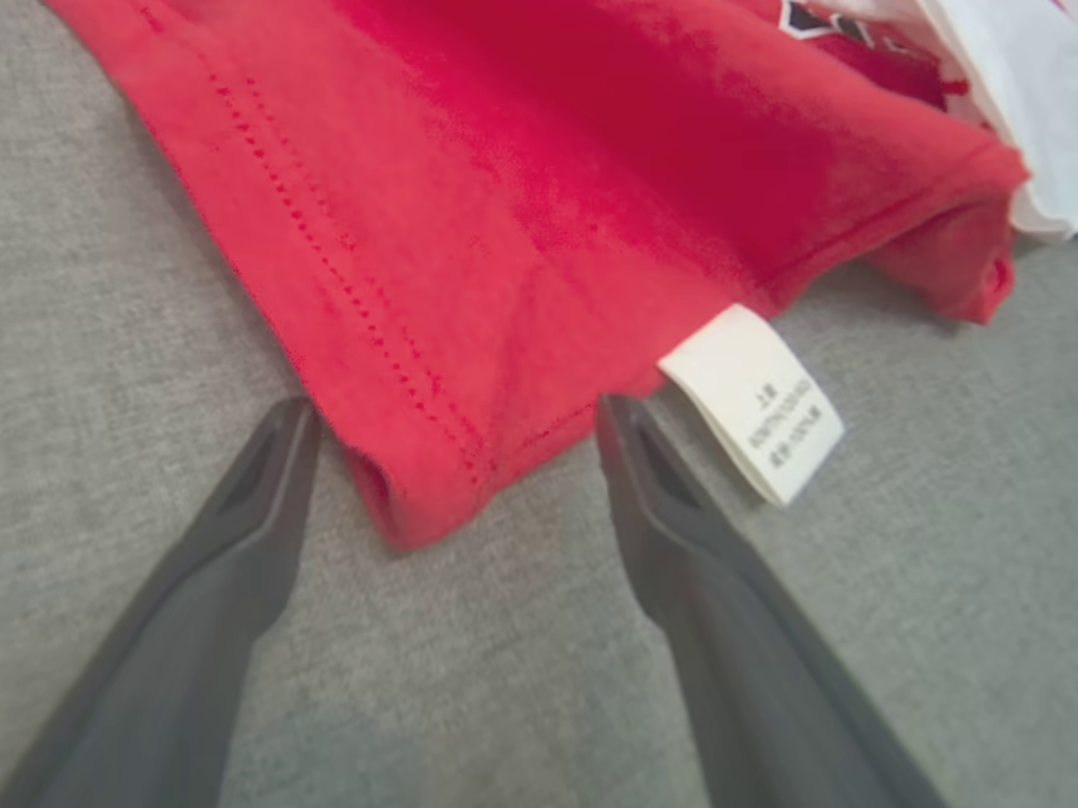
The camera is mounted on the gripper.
1. Do you know how wide the white care label at <750, 401> is? Give it in millimetres. Reply in plain English.
About 30 mm across.
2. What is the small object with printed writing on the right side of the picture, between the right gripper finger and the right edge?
It is a white fabric care label.
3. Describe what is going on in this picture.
A two-fingered gripper reaches down toward the corner of a red piece of fabric with stitched hems. The fabric lies on a grey woven surface, with a small tag sticking out from its edge and some white material at the upper right.
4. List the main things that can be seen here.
Red garment, white label, gripper fingers, grey fabric surface
